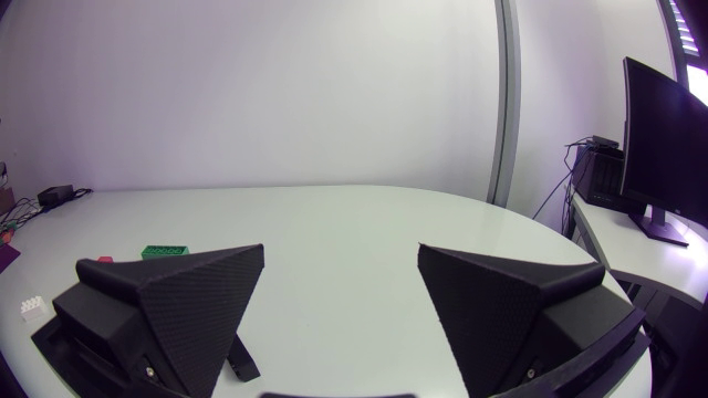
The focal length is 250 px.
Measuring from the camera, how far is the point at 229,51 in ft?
2.11

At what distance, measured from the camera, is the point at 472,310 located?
67mm

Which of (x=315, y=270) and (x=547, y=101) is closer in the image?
(x=315, y=270)

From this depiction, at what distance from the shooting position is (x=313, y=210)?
61.0 cm

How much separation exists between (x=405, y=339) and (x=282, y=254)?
254 millimetres

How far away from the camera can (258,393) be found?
0.17 meters

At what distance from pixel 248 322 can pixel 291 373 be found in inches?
3.68

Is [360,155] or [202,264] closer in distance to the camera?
[202,264]

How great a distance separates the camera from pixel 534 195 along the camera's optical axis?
0.95 m

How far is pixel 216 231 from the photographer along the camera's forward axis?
482 mm

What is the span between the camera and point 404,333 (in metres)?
0.26

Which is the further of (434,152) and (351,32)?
(434,152)

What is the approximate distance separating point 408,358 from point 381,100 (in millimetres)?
707

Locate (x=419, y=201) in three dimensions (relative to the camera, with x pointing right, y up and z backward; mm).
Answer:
(204, -42, -664)

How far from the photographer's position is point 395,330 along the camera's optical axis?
0.26 metres

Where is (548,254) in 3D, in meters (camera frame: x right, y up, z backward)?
(0.414, -0.140, -0.375)

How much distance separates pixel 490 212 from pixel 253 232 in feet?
1.91

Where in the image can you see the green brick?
(164, 253)
